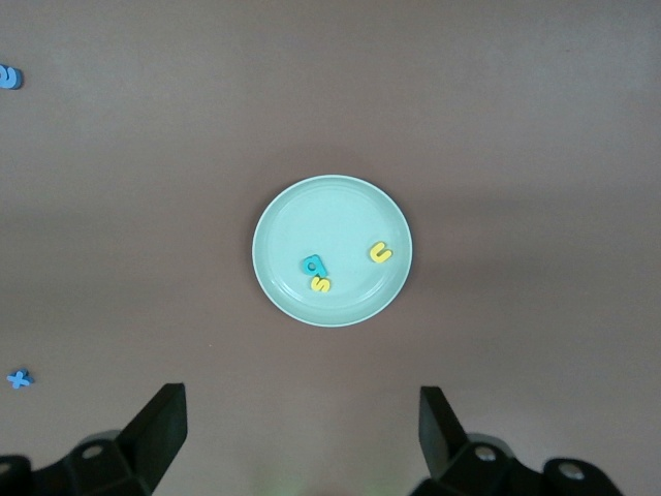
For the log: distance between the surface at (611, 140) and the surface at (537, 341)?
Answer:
~0.282 meters
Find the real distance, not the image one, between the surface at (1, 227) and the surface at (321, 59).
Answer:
~0.446 meters
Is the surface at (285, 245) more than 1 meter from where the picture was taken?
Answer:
no
